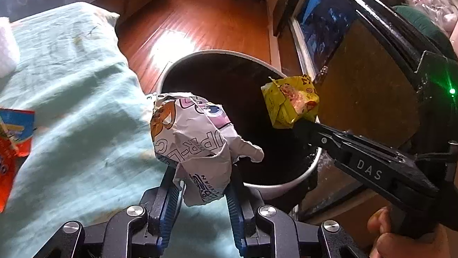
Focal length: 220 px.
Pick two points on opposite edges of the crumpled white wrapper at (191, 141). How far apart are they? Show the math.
True span ≈ 3.7 cm
Endpoints: (167, 164), (224, 112)
Span in the image = sqrt((224 - 167)^2 + (164 - 112)^2) = 77 px
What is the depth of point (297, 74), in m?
0.722
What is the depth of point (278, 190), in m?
0.175
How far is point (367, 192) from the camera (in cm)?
26.7
